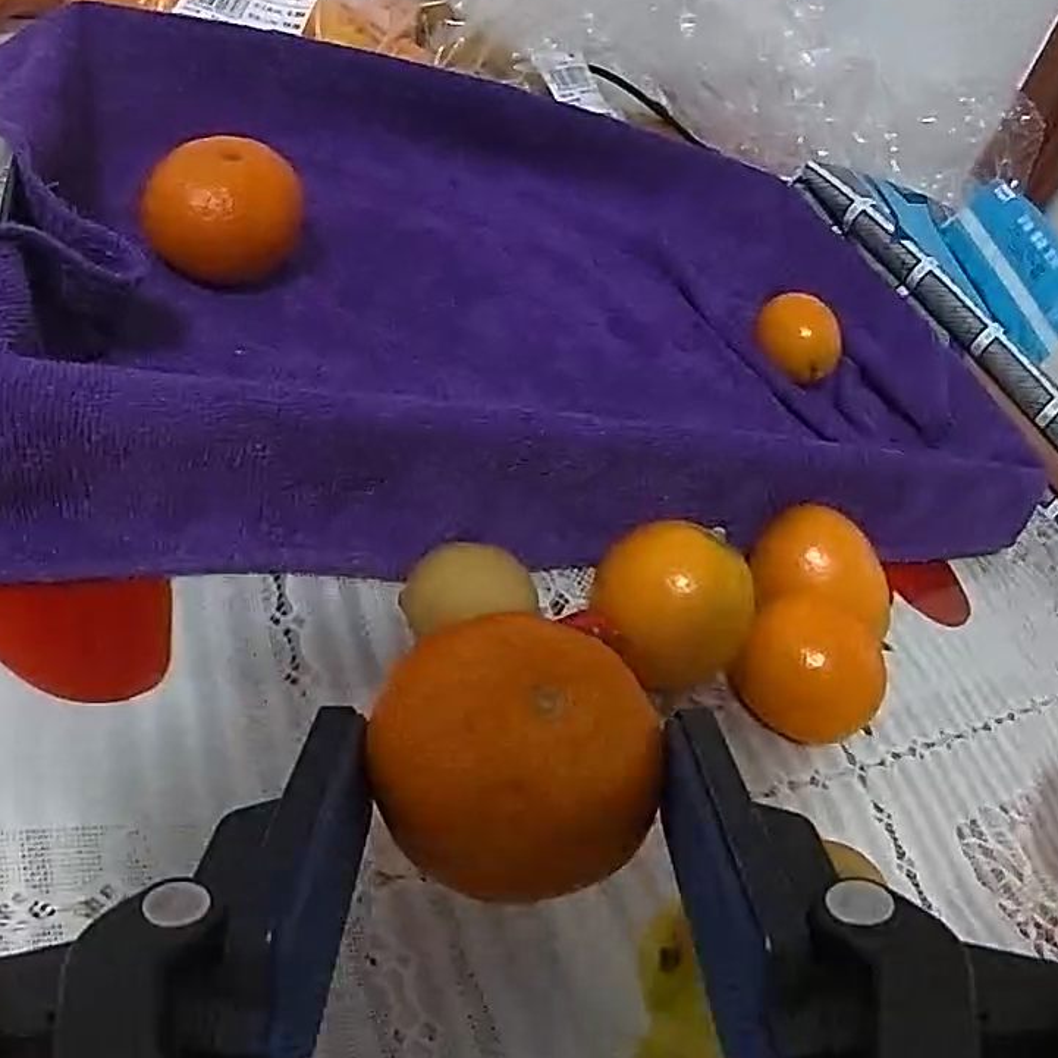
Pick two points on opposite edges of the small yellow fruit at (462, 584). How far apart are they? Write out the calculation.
Physical size ≈ 2.4 cm
Opposite edges: (399, 598), (526, 570)
Size in the image = sqrt((526 - 399)^2 + (598 - 570)^2) = 130 px
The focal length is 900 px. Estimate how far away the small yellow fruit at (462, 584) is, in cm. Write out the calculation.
Depth = focal length * physical size / size in the image = 900 * 2.4 / 130 = 16.6 cm
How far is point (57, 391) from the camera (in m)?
0.128
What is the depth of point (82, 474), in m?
0.137
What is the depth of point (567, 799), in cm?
10.4
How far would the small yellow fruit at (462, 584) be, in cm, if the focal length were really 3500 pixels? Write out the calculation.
Depth = focal length * physical size / size in the image = 3500 * 2.4 / 130 = 64.6 cm
